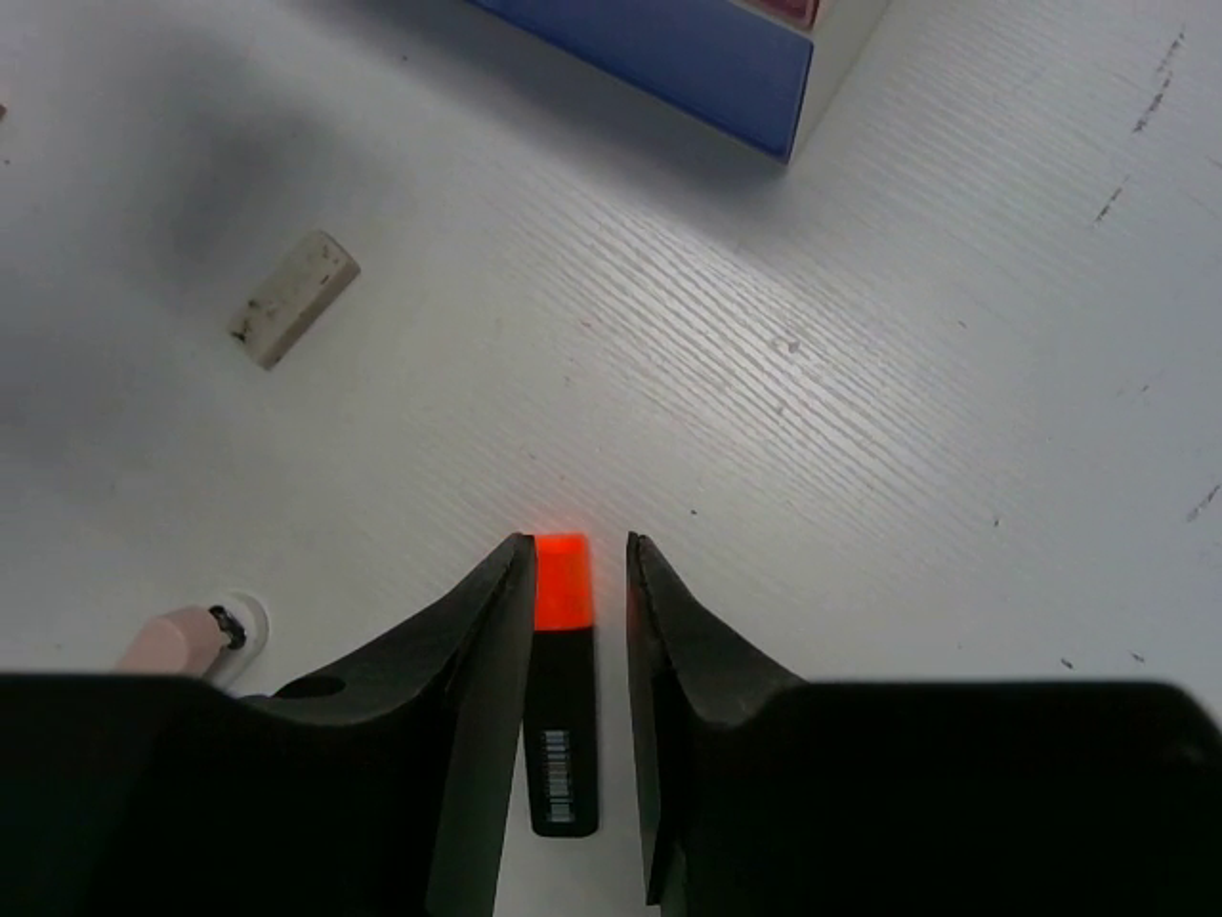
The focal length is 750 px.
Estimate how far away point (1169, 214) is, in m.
0.25
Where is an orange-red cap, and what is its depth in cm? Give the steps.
Position in the image: (566, 587)
Opposite edges: (564, 535), (564, 629)
Size in pixels = 629 - 535 = 94 px
True size ~ 3.2 cm
Depth = focal length * true size / size in pixels = 750 * 3.2 / 94 = 25.5 cm
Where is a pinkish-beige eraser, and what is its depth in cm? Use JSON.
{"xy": [180, 640], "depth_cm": 24.8}
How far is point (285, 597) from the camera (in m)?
0.29
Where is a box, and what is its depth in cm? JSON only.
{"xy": [757, 71], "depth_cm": 21.9}
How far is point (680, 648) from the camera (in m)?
0.09
